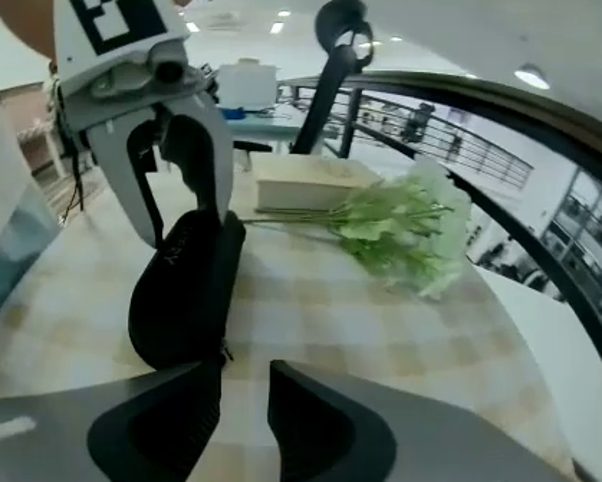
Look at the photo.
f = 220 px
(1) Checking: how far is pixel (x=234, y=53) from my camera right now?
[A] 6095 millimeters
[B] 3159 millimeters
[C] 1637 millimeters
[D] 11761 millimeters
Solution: [B]
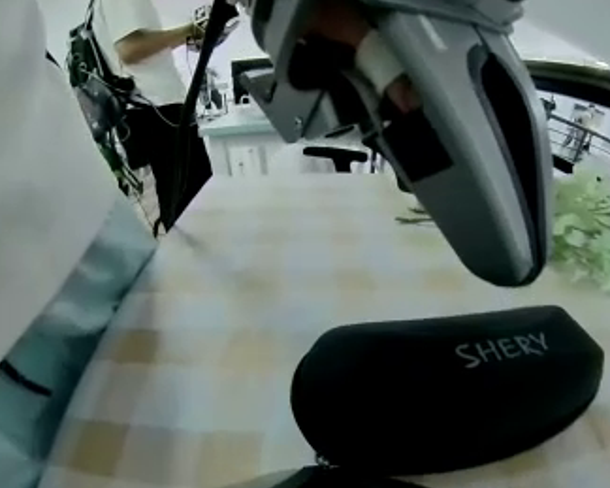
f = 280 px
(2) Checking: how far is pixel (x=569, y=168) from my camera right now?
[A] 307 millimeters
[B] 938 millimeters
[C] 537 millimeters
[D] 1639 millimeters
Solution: [C]
